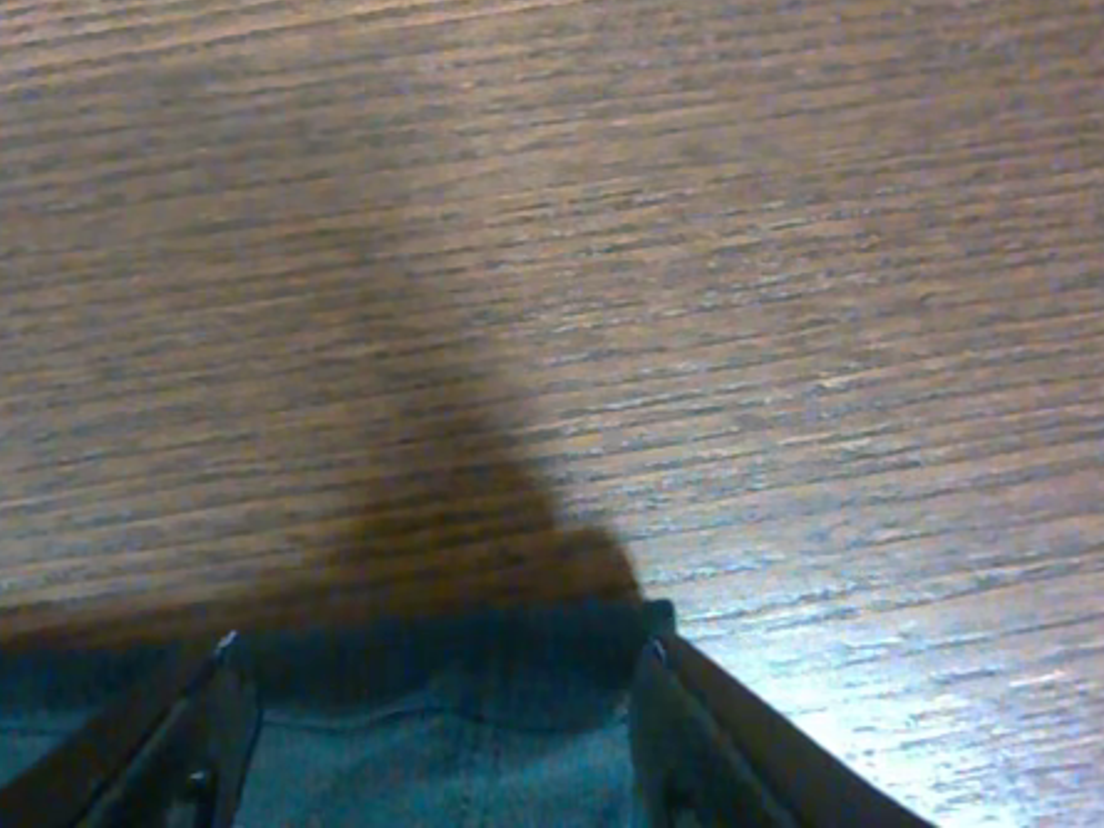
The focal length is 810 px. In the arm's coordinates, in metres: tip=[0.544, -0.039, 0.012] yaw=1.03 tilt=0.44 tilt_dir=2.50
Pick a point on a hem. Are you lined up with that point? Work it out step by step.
Hem: pixel (450, 668)
Going straight down, the gripper lands at: (430, 634)
Offset right in the image ≈ 0.003 m
Offset up in the image ≈ -0.005 m
Image right, in the arm's axes = (cos(yaw), sin(yaw)) = (cos(1.03), sin(1.03)) = (0.515, 0.857)
Image up, in the arm's axes = (-sin(yaw), cos(yaw)) = (-0.857, 0.515)
Move = offset right × image right + offset up × image up = 0.003 × (0.515, 0.857) + (-0.005) × (-0.857, 0.515) = (0.006, 0.000) m
Target = tip + move = (0.544, -0.039) + (0.006, 0.000) = (0.550, -0.039) m
Length of the move = √(0.006² + 0.000²) = 0.006 m
Lined up (within 0.02 m)? 0.006 < 0.02, so yes
